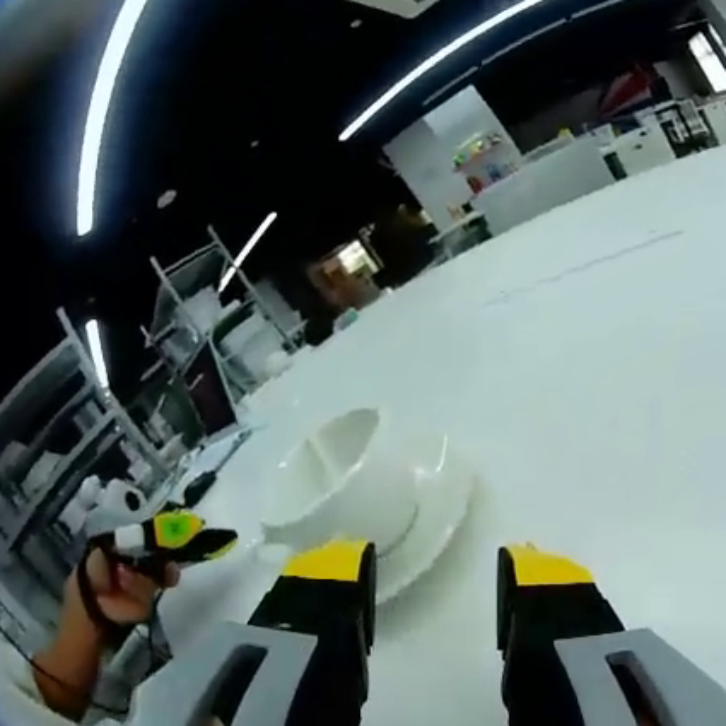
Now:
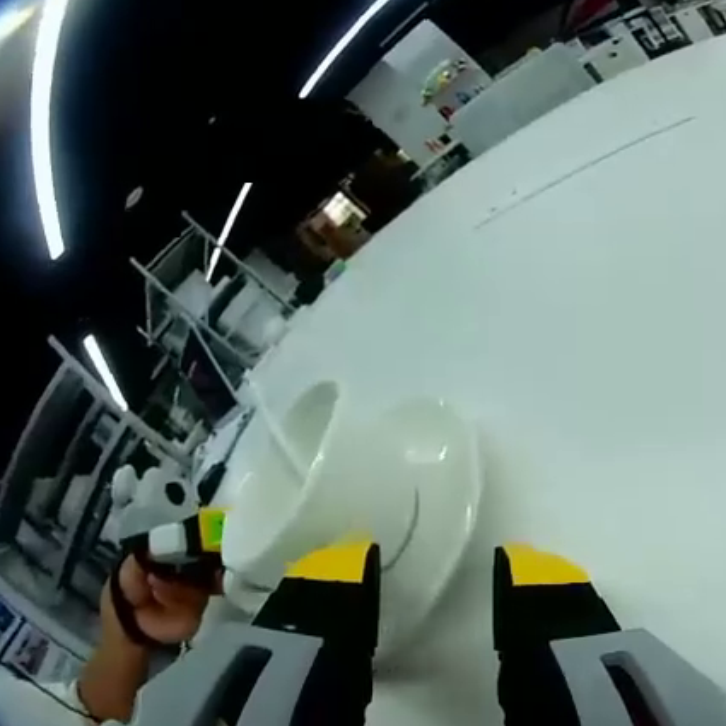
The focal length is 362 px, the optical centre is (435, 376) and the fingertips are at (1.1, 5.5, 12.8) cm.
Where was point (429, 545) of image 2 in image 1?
[407, 556]
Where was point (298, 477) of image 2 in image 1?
[324, 476]
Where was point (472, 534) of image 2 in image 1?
[445, 553]
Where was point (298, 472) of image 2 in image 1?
[325, 472]
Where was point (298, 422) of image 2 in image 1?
[335, 433]
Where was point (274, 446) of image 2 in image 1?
[307, 448]
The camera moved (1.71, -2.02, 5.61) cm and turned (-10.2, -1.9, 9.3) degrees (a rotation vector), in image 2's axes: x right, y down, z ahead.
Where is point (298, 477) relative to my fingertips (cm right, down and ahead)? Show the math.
Same point in image 1: (324, 476)
Lens distortion: too large to triangulate
Estimated depth: about 16.9 cm
Right of the camera: about -7.0 cm
Down from the camera: about 5.1 cm
From the fingertips = (right, down, depth) - fingertips = (-7.0, 5.1, 16.9) - (1.1, 5.5, 12.8) = (-8.1, -0.4, 4.1) cm
If I closed now, would that point be between the fingertips? no
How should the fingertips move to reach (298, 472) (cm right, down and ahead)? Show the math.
Same point in image 1: (325, 472)
Lens distortion: too large to triangulate
Estimated depth: about 17.0 cm
Right of the camera: about -7.0 cm
Down from the camera: about 4.9 cm
From the fingertips = (right, down, depth) - fingertips = (-7.0, 4.9, 17.0) - (1.1, 5.5, 12.8) = (-8.1, -0.6, 4.2) cm
If I closed now, would that point be between the fingertips? no
